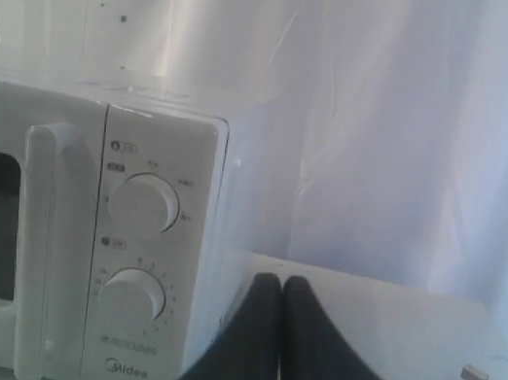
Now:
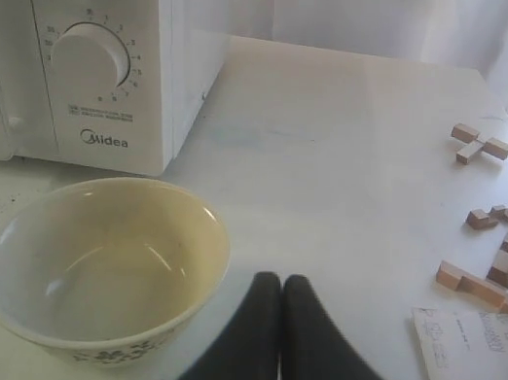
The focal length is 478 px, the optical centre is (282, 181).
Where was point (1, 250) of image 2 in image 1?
out of view
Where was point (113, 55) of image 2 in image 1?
[152, 297]
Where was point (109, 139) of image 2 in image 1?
[130, 369]
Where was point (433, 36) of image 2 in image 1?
[438, 266]
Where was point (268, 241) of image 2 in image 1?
out of view
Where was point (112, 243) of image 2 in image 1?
out of view
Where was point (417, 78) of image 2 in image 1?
[424, 308]
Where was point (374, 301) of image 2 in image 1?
out of view
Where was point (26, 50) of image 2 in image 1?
[78, 286]
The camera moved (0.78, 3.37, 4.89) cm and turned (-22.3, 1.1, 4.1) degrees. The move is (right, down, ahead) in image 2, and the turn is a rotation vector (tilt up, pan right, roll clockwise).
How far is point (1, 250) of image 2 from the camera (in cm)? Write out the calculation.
In image 1: out of view, so can't triangulate
Depth ≈ 25.7 cm
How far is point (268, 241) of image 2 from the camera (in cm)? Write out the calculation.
In image 1: out of view, so can't triangulate
Depth ≈ 36.5 cm
